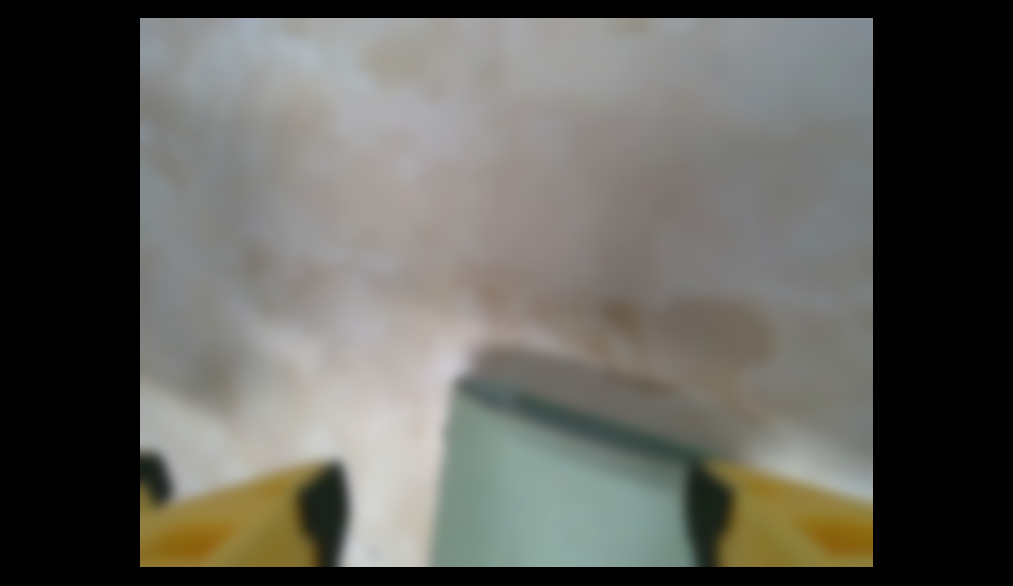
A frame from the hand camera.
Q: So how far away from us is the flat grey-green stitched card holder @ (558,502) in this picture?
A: 11.5 centimetres, roughly.
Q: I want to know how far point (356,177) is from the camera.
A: Somewhere near 15.6 centimetres.
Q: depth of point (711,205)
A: I'd say 11.2 centimetres.
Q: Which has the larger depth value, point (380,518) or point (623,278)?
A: Point (380,518) lies farther out.
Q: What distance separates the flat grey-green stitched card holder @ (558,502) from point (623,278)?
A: The distance is about 5.5 centimetres.
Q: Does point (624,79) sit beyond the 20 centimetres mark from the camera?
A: No
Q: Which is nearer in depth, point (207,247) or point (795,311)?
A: Closer: point (795,311)
